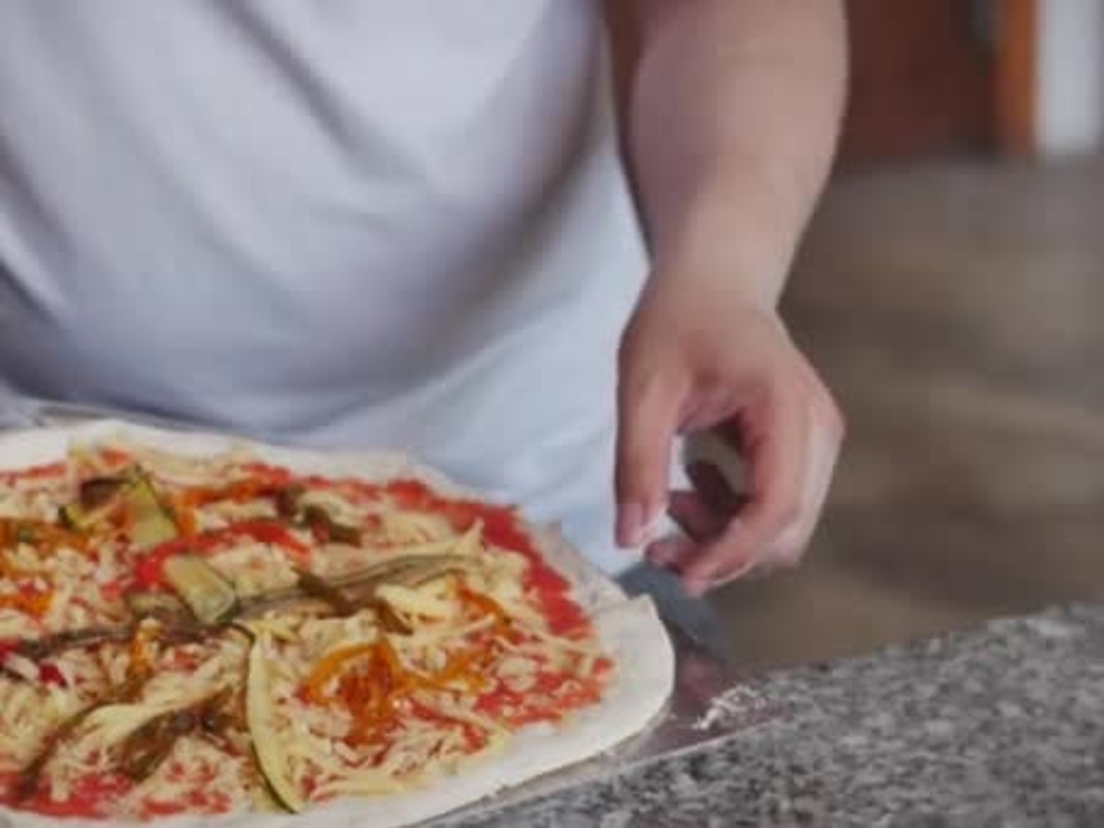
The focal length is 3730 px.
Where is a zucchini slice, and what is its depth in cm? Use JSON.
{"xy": [267, 729], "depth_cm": 128.8}
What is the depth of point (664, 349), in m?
1.373
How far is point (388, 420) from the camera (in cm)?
158.8
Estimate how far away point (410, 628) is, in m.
1.376
